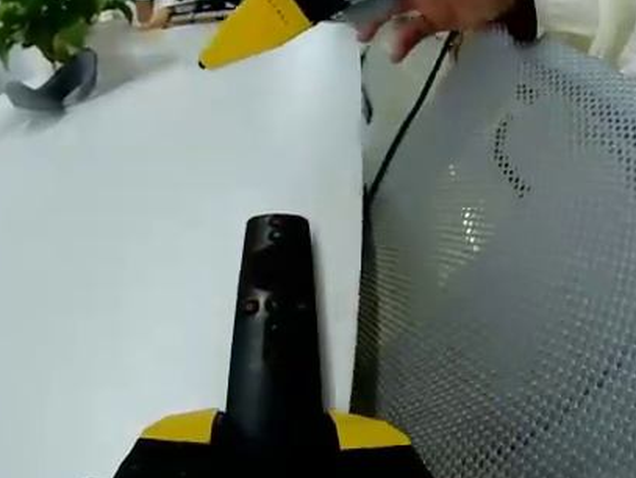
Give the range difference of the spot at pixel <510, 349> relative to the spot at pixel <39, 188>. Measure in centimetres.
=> -12.1
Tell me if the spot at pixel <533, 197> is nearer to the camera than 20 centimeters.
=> yep
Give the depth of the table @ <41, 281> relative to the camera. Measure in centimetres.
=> 15.3
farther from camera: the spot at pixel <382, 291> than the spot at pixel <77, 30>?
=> nope
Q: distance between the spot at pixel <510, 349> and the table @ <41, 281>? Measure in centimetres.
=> 25.3
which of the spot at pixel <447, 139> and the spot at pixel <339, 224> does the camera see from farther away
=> spot at pixel <339, 224>
